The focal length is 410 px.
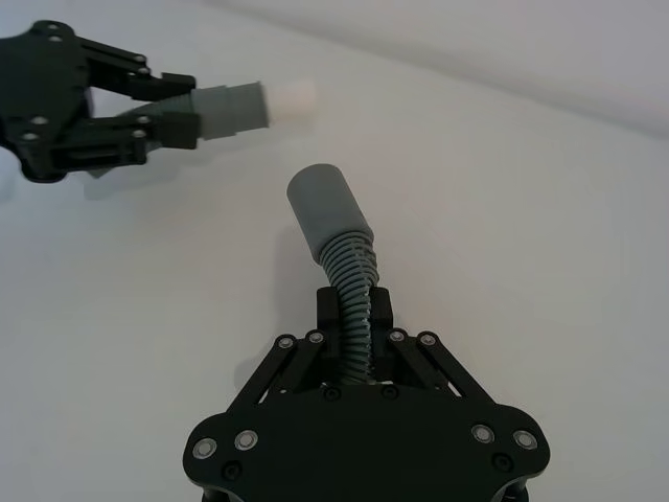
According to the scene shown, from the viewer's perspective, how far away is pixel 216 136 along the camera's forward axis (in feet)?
0.677

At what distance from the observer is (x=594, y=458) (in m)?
0.159

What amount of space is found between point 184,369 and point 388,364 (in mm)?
89

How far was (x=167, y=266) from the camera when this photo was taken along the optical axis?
0.664ft

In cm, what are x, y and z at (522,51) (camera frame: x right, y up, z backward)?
(13.2, 14.2, -29.0)

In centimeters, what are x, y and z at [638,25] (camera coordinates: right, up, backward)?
(19.1, 14.3, -25.8)

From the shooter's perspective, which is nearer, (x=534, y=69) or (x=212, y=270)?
(x=212, y=270)

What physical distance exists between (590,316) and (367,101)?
0.597 feet

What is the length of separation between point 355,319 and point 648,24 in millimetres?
270

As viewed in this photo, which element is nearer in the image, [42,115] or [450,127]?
[42,115]

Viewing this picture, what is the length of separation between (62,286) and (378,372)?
157 mm

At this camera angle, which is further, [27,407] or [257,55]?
[257,55]

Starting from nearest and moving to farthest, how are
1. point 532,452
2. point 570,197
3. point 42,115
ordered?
point 532,452 → point 42,115 → point 570,197

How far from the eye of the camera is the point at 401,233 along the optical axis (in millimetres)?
214

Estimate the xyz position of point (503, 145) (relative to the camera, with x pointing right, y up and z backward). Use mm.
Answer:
(103, 65, -252)

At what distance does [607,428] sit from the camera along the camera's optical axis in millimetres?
165

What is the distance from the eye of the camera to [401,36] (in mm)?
313

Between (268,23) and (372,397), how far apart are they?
313mm

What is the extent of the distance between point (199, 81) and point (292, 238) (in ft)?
0.486

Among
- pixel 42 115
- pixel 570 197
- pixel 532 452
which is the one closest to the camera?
pixel 532 452

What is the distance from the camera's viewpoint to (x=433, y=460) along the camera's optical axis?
0.094 meters

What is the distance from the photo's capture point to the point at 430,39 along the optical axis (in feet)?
1.011

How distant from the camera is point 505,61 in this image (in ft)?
0.959
